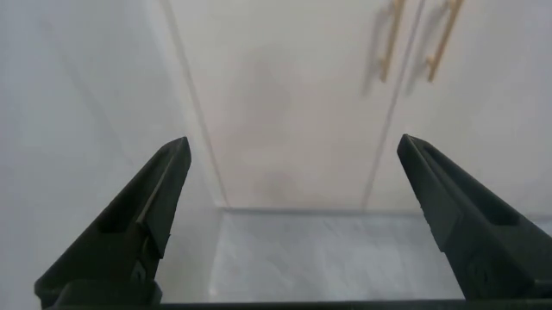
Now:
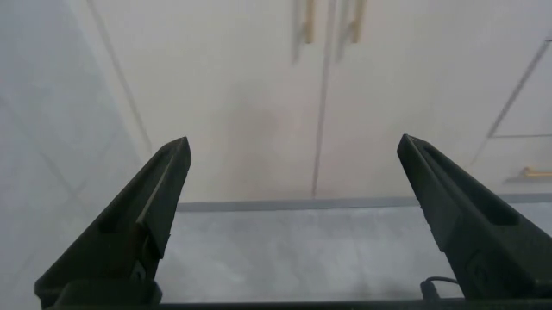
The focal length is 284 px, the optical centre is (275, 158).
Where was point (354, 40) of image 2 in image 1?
[430, 79]
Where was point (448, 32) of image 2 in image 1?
[528, 68]
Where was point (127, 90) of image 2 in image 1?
[199, 116]
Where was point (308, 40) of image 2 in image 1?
[382, 77]
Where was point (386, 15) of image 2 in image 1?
[466, 53]
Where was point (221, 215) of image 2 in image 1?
[268, 217]
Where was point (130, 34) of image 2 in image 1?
[209, 69]
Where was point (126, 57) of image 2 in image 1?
[202, 88]
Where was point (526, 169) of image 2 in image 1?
out of view
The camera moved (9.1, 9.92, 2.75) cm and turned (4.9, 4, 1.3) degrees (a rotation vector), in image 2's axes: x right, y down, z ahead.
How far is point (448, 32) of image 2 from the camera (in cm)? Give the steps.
In image 1: (528, 68)
Lens distortion: small
Without the rotation = (528, 68) rotated by (-4.9, -4, -1.3) degrees = (488, 93)
Parallax in y = 93 - 32 = 61 px
Pixels from centre = 93 - 158 = -65 px
Depth = (focal length * move down - pixels from centre * move ahead) / parallax = (284 * 9.92 - (-65) * 2.75) / 61 = (2817.28 - (-178.75)) / 61 = 2996.03 / 61 = 49.1 cm
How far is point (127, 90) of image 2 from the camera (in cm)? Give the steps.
In image 1: (199, 116)
Lens distortion: small
Without the rotation = (199, 116) rotated by (-4.9, -4, -1.3) degrees = (177, 142)
Parallax in y = 142 - 90 = 52 px
Pixels from centre = 142 - 158 = -16 px
Depth = (focal length * move down - pixels from centre * move ahead) / parallax = (284 * 9.92 - (-16) * 2.75) / 52 = (2817.28 - (-44)) / 52 = 2861.28 / 52 = 55.0 cm
